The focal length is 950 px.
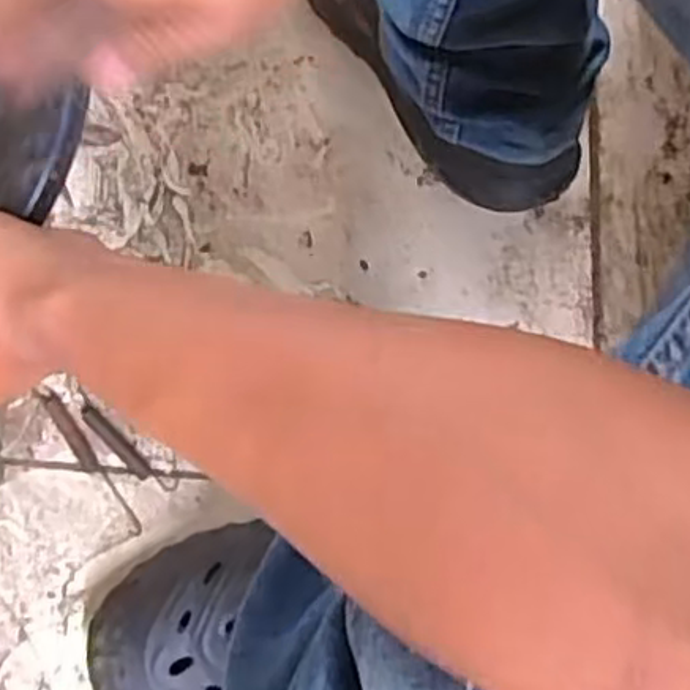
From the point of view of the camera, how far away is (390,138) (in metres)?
0.681

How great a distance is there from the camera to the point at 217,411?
26.7cm

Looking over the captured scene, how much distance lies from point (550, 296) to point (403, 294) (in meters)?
0.100

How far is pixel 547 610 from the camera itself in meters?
0.201

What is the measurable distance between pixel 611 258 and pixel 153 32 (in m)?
0.448

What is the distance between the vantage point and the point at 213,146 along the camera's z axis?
26.28 inches

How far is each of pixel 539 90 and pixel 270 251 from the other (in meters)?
0.217

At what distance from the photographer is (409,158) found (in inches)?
26.85

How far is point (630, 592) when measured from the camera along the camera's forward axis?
20.1cm

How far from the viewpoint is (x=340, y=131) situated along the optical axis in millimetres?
677

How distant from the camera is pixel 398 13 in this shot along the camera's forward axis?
0.528 meters

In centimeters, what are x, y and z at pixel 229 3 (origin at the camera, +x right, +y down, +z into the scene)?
(-4.0, -12.1, 32.0)

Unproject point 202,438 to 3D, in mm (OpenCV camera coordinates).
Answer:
(-41, 24, 272)

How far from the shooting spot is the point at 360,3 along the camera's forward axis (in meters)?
0.625

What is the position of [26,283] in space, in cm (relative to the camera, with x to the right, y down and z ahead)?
(-10.4, -2.0, 30.3)
